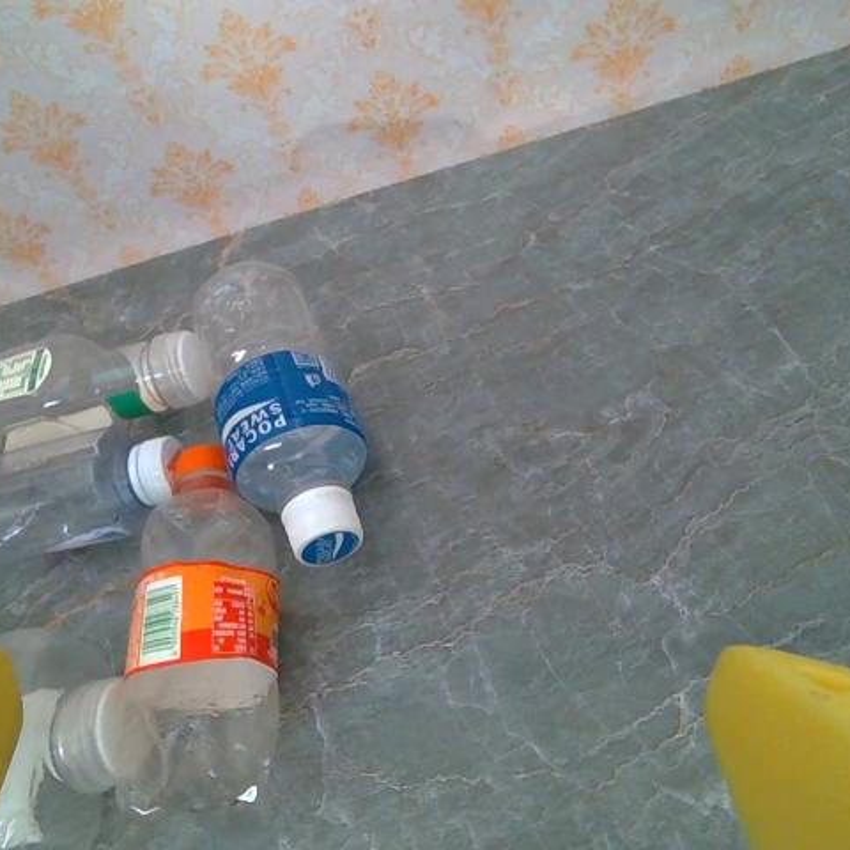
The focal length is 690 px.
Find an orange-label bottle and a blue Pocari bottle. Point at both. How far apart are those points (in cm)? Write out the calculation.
Orange-label bottle: at (197, 610), depth ≈ 26.0 cm
Blue Pocari bottle: at (291, 429), depth ≈ 28.7 cm
Gap in the image plane ≈ 7.5 cm
Depth gap = 28.7 - 26.0 = 2.7 cm
Distance = √(gap in the image plane² + depth gap²) = √(7.5² + 2.7²) = 8.0 cm
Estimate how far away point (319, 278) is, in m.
0.428
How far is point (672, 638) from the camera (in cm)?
25.6
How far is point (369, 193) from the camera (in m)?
0.461
